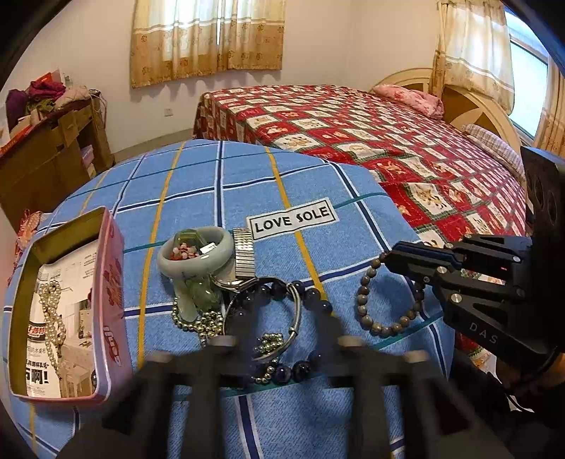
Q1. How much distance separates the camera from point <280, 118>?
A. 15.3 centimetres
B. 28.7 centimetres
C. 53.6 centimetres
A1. C

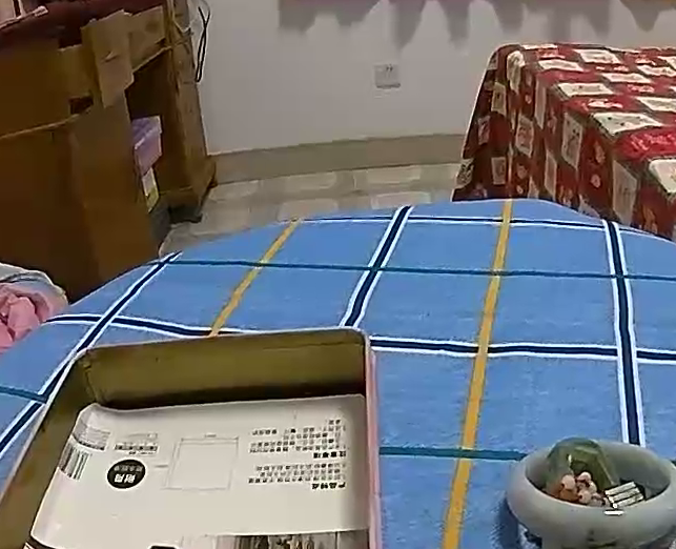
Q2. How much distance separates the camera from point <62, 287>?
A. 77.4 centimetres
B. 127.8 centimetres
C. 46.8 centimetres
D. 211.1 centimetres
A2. B

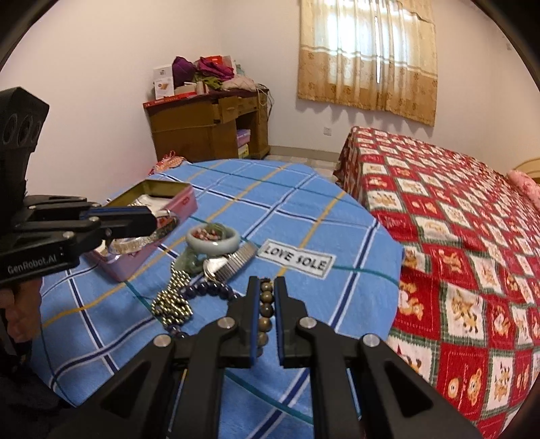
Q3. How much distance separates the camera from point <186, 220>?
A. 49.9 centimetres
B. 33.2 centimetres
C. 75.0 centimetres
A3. B

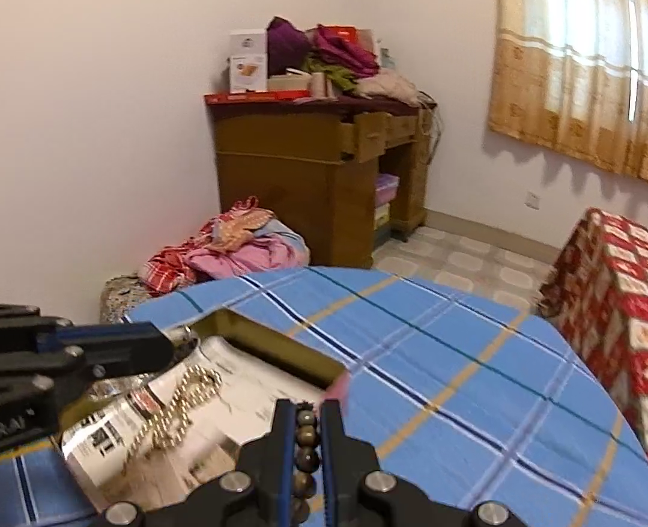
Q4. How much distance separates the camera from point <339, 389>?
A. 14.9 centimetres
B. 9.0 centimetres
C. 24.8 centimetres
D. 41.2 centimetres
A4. C

